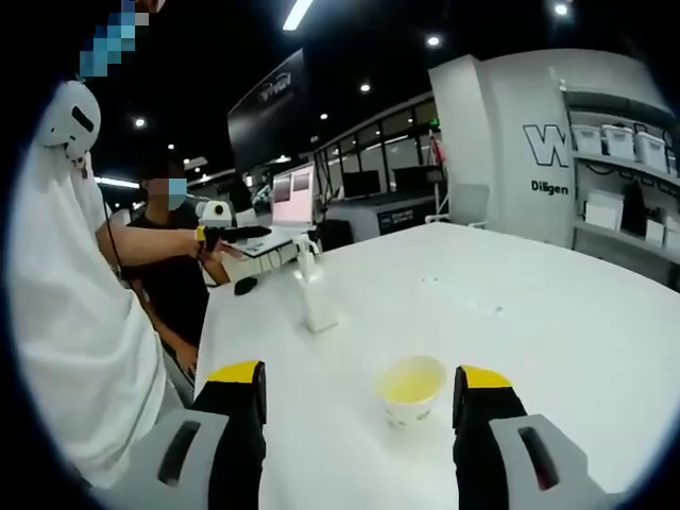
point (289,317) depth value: 507 millimetres
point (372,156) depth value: 3953 millimetres
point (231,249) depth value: 488 millimetres
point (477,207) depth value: 1988 millimetres
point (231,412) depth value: 61 millimetres
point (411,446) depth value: 187 millimetres
